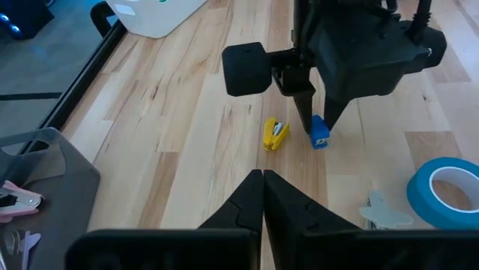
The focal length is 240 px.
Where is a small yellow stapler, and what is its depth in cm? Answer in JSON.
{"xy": [277, 130], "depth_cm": 29.0}
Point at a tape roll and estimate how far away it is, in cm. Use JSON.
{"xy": [456, 172], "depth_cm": 21.8}
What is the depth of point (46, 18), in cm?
283.2
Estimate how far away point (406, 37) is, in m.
0.150
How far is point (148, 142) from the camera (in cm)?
33.7
